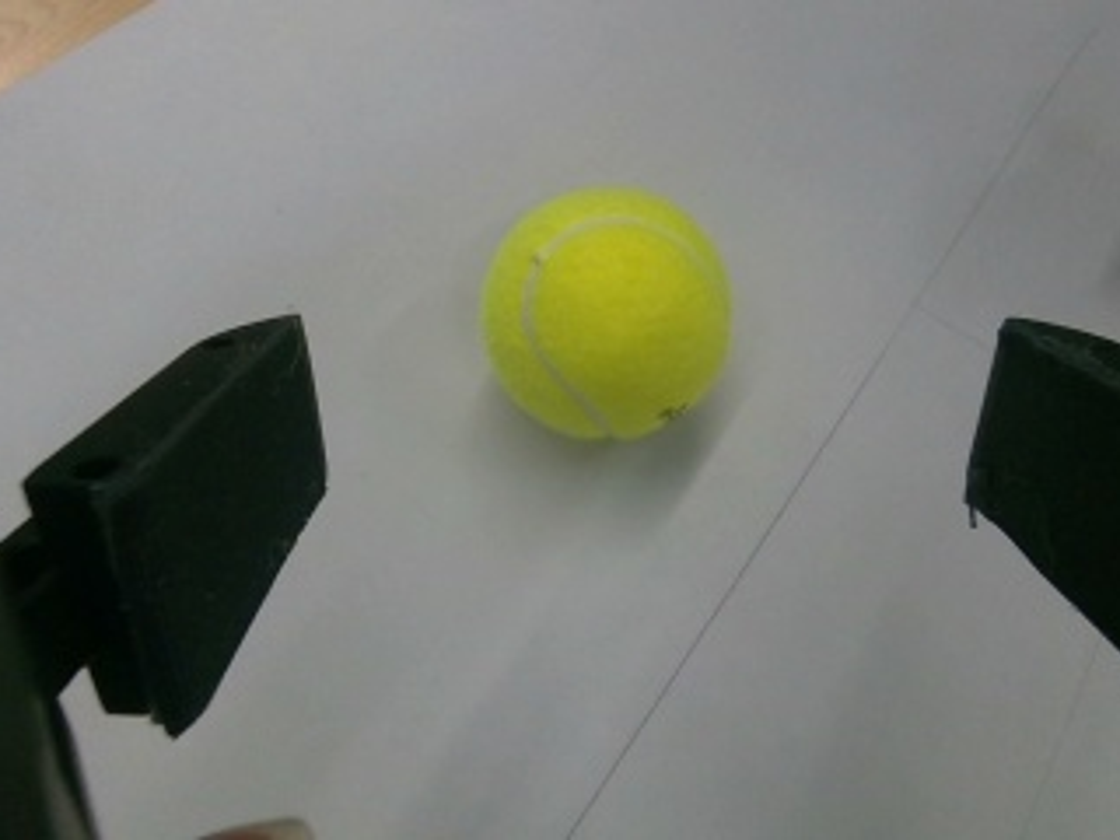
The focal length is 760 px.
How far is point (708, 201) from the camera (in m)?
0.27
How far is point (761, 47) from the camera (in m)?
0.31
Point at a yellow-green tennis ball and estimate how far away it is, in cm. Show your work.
Pixel: (607, 306)
Edge pixels: (484, 315), (729, 315)
Apparent span = 729 - 484 = 245 px
Real span ≈ 6.1 cm
Distance from the camera = focal length · real span / apparent span = 760 · 6.1 / 245 = 18.9 cm
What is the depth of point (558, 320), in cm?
17.7
